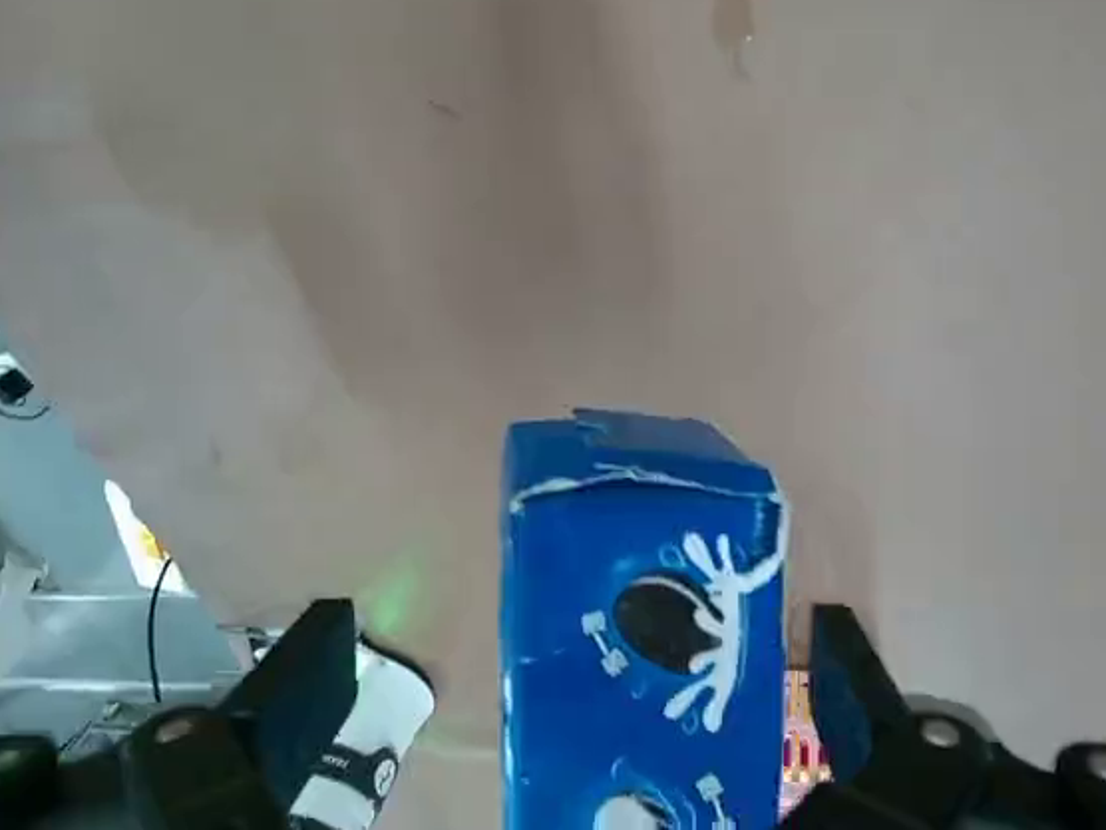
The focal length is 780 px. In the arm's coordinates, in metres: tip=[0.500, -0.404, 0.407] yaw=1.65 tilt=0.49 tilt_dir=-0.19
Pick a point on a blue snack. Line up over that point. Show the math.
Blue snack: pixel (641, 622)
Where the gripper would land: (587, 613)
Error right in the picture ~ 0.011 m
Error up in the picture ~ 0.005 m
Picture right, in the arm's axes = (cos(yaw), sin(yaw)) = (cos(1.65), sin(1.65)) = (-0.079, 0.997)
Picture up, in the arm's axes = (-sin(yaw), cos(yaw)) = (-0.997, -0.079)
Move = error right * picture right + error up * picture up = 0.011 * (-0.079, 0.997) + 0.005 * (-0.997, -0.079) = (-0.006, 0.011) m
Goal = tip + move = (0.500, -0.404) + (-0.006, 0.011) = (0.494, -0.393) m
Distance to move = sqrt((-0.006)**2 + 0.011**2) = 0.013 m
Lined up before the move (within 0.02 m)? 0.013 < 0.02, so yes
